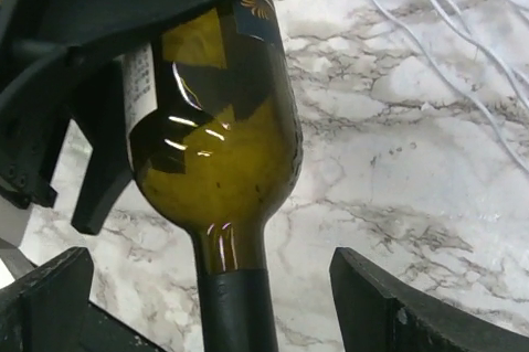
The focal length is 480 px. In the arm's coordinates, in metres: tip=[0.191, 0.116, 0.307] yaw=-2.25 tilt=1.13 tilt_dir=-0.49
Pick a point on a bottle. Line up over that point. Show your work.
Bottle: pixel (209, 112)
Where the gripper would land: (243, 262)
Error right in the image ~ -0.008 m
Error up in the image ~ 0.055 m
Image right, in the arm's axes = (cos(yaw), sin(yaw)) = (cos(-2.25), sin(-2.25)) = (-0.628, -0.778)
Image up, in the arm's axes = (-sin(yaw), cos(yaw)) = (0.778, -0.628)
Move = error right * image right + error up * image up = -0.008 * (-0.628, -0.778) + 0.055 * (0.778, -0.628) = (0.048, -0.028) m
New position = tip + move = (0.191, 0.116) + (0.048, -0.028) = (0.239, 0.088) m
Distance to move = sqrt(0.048**2 + (-0.028)**2) = 0.056 m
Already lined up (within 0.02 m)? 0.056 >= 0.02, so no
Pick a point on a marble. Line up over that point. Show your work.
Marble: pixel (414, 192)
Where the gripper would land: (243, 262)
Error right in the image ~ 0.057 m
Error up in the image ~ 0.079 m
Image right, in the arm's axes = (cos(yaw), sin(yaw)) = (cos(-2.25), sin(-2.25)) = (-0.628, -0.778)
Image up, in the arm's axes = (-sin(yaw), cos(yaw)) = (0.778, -0.628)
Move = error right * image right + error up * image up = 0.057 * (-0.628, -0.778) + 0.079 * (0.778, -0.628) = (0.026, -0.094) m
New position = tip + move = (0.191, 0.116) + (0.026, -0.094) = (0.217, 0.022) m
Distance to move = sqrt(0.026**2 + (-0.094)**2) = 0.098 m
Already lined up (within 0.02 m)? 0.098 >= 0.02, so no
